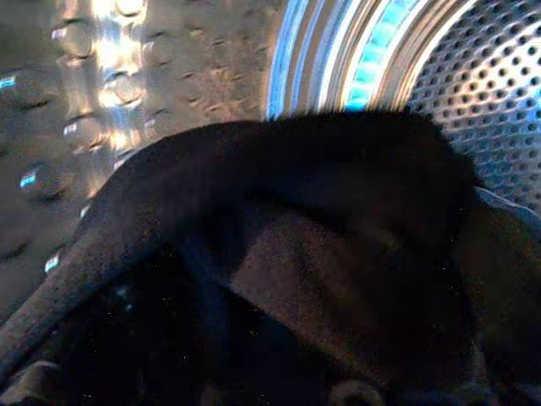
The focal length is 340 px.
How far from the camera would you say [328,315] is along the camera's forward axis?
0.076 meters

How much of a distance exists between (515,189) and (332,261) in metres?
0.366

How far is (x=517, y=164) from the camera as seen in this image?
35.0 centimetres

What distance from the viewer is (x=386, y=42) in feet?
1.151

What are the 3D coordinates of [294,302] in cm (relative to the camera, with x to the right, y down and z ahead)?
(0.5, 2.3, 7.7)

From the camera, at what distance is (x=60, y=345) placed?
2.52 inches

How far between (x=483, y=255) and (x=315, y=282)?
0.040 m

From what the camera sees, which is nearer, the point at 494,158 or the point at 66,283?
the point at 66,283

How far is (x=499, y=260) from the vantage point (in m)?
0.077

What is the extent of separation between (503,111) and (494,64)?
1.87 inches

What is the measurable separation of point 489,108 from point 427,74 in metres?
0.072

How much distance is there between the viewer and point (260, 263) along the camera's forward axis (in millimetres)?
78

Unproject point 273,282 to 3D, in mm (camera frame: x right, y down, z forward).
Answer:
(1, 19, 78)

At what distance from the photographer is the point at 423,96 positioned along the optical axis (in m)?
0.363

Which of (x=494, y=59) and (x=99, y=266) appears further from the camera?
(x=494, y=59)

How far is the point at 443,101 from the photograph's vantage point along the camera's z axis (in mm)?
363

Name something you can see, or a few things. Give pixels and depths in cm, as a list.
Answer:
- washing machine drum [498, 110]: 34.8 cm

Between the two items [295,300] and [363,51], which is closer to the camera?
[295,300]
